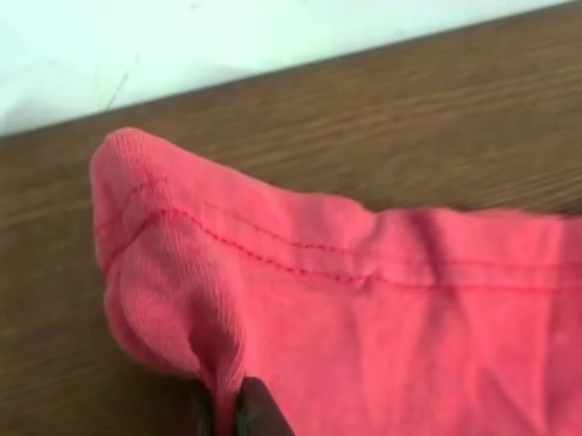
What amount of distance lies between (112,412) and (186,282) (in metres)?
0.035

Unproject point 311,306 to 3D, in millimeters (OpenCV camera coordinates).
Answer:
(4, 20, 130)

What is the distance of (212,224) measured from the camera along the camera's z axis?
4.94 inches

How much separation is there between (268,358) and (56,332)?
0.048 metres

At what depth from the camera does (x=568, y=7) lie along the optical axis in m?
0.197

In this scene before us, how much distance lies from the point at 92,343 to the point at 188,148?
0.055 metres

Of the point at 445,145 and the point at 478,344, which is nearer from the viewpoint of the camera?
the point at 478,344

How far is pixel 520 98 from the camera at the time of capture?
17.6cm

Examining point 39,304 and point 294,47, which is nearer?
point 39,304

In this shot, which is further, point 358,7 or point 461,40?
point 461,40

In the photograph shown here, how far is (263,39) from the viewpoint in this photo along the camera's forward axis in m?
0.153

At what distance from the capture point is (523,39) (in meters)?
0.187

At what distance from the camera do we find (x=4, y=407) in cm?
11.5

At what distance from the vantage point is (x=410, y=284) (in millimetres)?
138

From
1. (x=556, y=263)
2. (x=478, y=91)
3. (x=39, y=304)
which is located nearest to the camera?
(x=39, y=304)

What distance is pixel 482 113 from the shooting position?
0.171 m

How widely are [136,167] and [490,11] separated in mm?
130

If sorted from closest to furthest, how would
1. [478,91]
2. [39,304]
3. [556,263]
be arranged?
[39,304] → [556,263] → [478,91]

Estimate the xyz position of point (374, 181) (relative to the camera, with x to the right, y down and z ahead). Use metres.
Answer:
(0.022, -0.010, 0.155)

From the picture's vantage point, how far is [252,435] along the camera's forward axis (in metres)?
0.073

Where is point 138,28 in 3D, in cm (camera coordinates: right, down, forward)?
(-3.7, -4.6, 13.2)

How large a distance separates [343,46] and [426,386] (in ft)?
0.323

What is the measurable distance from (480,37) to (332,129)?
6.3 cm
